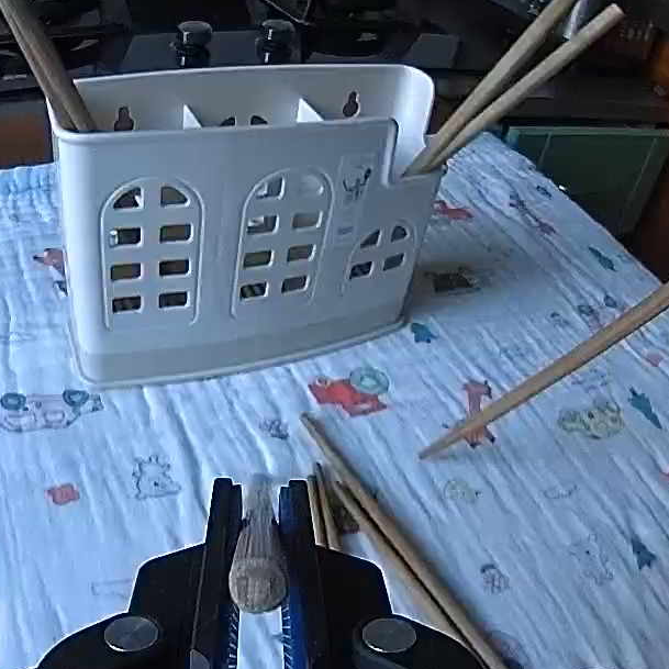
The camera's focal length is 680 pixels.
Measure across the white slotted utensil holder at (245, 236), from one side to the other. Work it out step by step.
True span ≈ 15.3 cm
Opposite edges: (234, 68), (259, 366)
Span in pixels = √((259 − 234)² + (366 − 68)²) = 299 px
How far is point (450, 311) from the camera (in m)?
0.416
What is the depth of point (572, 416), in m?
0.355
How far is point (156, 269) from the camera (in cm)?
29.9
